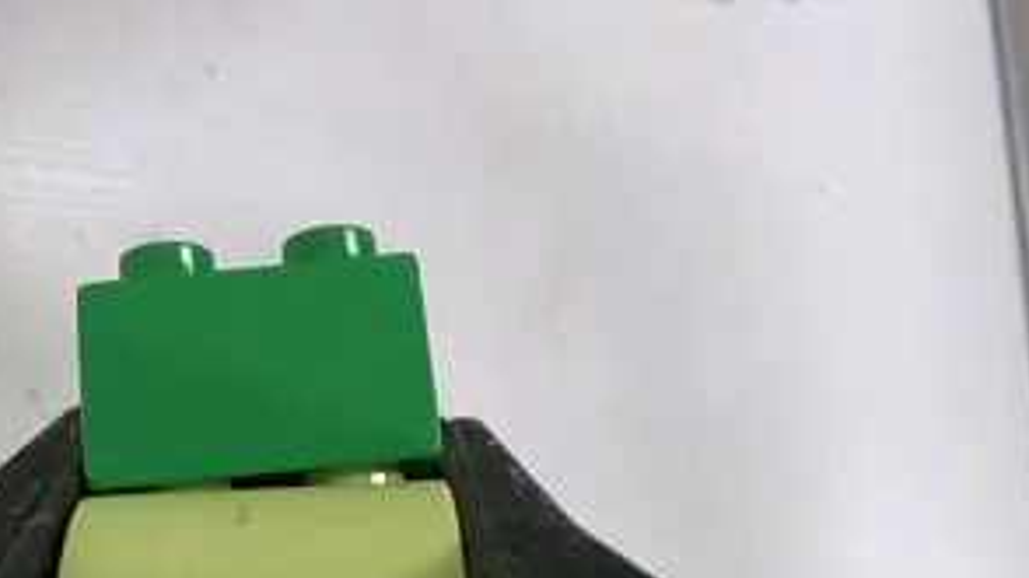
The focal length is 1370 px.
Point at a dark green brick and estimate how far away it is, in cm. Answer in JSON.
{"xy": [288, 366], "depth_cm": 12.6}
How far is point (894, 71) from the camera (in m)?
0.637
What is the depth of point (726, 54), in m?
0.549
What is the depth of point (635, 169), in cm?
50.3
